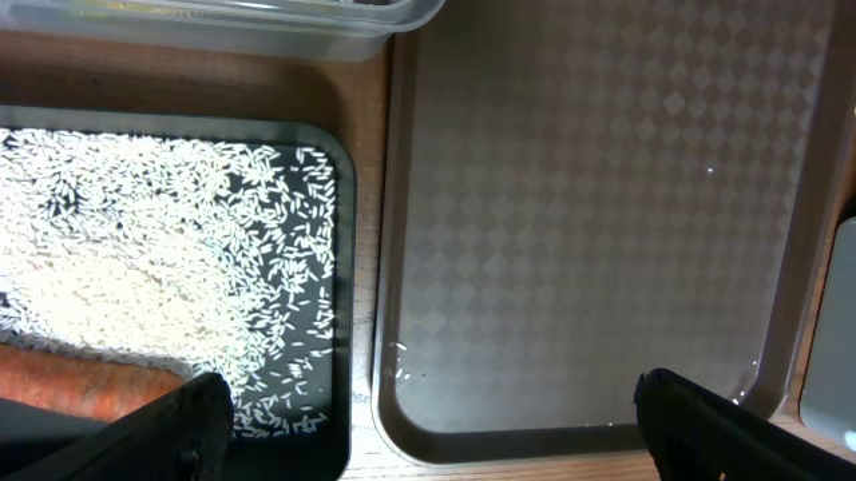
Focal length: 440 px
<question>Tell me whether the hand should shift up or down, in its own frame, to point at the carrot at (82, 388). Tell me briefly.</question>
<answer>You'd move down.</answer>
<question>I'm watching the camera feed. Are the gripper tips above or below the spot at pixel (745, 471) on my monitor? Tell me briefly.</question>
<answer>The gripper tips appear above the spot at pixel (745, 471) in the picture.</answer>
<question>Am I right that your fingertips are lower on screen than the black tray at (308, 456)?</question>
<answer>No.</answer>
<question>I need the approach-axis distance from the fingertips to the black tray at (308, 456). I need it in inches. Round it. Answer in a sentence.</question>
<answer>Looking down the gripper's axis, the fingertips are behind the black tray at (308, 456) by 4 inches.</answer>
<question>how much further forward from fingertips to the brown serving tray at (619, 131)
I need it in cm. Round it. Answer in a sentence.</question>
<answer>For the fingertips to be even with the brown serving tray at (619, 131), the arm must advance 20 centimetres.</answer>
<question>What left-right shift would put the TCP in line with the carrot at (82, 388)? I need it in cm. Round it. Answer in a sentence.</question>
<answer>I need to move sideways to line up with the carrot at (82, 388), and the move is 17 centimetres to the left.</answer>
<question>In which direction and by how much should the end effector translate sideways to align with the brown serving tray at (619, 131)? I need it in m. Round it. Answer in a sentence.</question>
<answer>To be in line with the brown serving tray at (619, 131), the fingertips should slide 0.12 metres to the right.</answer>
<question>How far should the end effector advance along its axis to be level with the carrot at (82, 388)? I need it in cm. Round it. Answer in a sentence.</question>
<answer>The forward offset of the carrot at (82, 388) from the gripper's fingertips along the approach axis is 8 centimetres.</answer>
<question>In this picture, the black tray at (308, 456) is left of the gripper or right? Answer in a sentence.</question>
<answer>Compared with the jaws, the black tray at (308, 456) is off to the left.</answer>
